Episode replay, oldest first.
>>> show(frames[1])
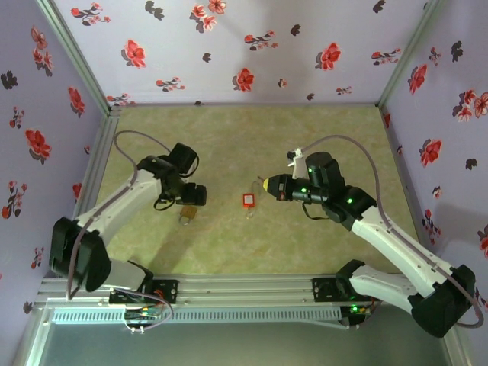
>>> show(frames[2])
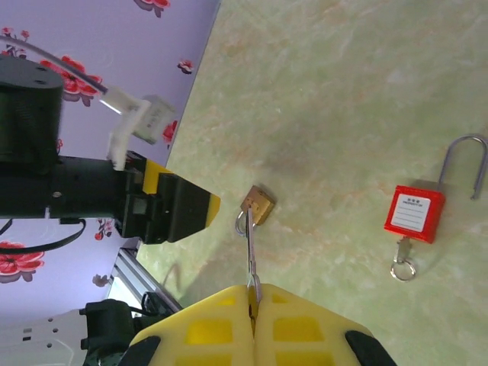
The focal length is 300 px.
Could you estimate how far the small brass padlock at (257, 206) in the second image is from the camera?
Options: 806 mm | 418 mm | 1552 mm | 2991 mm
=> 418 mm
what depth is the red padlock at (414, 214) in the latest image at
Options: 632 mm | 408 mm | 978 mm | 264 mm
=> 264 mm
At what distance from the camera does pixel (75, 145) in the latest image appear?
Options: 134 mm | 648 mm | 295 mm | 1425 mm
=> 648 mm
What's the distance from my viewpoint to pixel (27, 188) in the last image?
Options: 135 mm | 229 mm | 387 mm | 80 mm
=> 229 mm
